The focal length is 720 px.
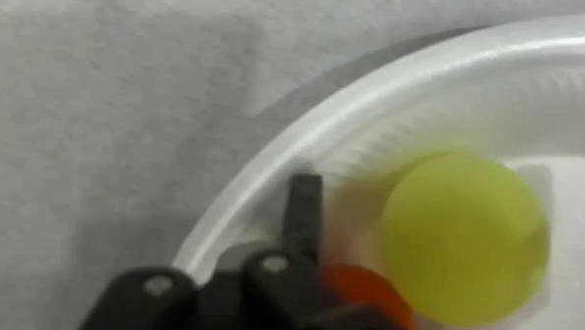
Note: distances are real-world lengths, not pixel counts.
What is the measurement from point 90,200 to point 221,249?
45mm

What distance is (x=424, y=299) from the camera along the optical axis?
0.553 ft

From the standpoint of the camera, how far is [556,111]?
0.173m

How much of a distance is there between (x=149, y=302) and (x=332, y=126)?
62mm

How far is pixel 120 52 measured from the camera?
178 mm

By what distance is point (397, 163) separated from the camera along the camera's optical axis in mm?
170

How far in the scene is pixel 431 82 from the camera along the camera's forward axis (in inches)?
6.22

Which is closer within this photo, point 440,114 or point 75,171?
point 440,114

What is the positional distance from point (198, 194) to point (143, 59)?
3.7 centimetres

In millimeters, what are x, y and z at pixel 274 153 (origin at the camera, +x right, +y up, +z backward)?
(-4, 3, -159)

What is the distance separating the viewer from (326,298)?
0.112 m

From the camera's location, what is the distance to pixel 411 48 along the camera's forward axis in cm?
18.0

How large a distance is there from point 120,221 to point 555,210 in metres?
0.114

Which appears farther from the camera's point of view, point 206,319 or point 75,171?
point 75,171

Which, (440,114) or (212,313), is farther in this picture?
(440,114)

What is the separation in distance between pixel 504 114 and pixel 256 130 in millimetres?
62

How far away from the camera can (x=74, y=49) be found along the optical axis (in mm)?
178

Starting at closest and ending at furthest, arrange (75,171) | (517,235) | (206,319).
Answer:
(206,319)
(517,235)
(75,171)

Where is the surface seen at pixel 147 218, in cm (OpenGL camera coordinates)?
(-3.7, -1.4, -19.0)

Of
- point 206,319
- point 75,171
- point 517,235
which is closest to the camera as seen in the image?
point 206,319

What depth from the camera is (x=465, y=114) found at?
0.547ft

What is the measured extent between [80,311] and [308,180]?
0.262 ft

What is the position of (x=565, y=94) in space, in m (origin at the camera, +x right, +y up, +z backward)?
(0.065, 0.017, -0.169)
